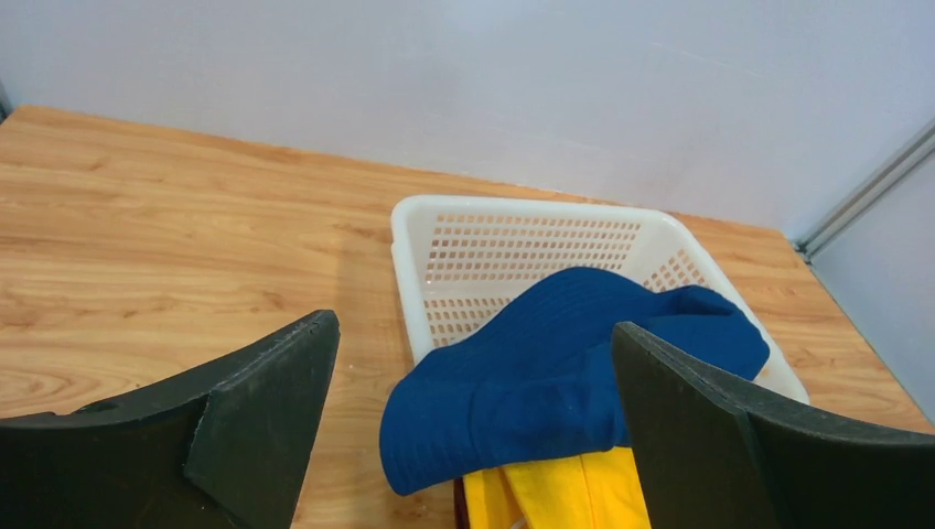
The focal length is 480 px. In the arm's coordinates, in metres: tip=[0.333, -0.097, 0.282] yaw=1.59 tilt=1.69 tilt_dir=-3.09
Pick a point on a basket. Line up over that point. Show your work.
Basket: pixel (479, 247)
Spot straight below the gripper: (404, 479)
Gap right in the image ≈ 0.057 m
Gap up in the image ≈ 0.279 m
Image right, in the arm's axes = (cos(yaw), sin(yaw)) = (cos(1.59), sin(1.59)) = (-0.019, 1.000)
Image up, in the arm's axes = (-sin(yaw), cos(yaw)) = (-1.000, -0.019)
Move = gap right * image right + gap up * image up = 0.057 * (-0.019, 1.000) + 0.279 * (-1.000, -0.019) = (-0.280, 0.052) m
Goal = tip + move = (0.333, -0.097) + (-0.280, 0.052) = (0.053, -0.045) m
Distance to move = sqrt((-0.280)^2 + 0.052^2) = 0.285 m
Lined up before moving (within 0.02 m)? 0.285 >= 0.02, so no
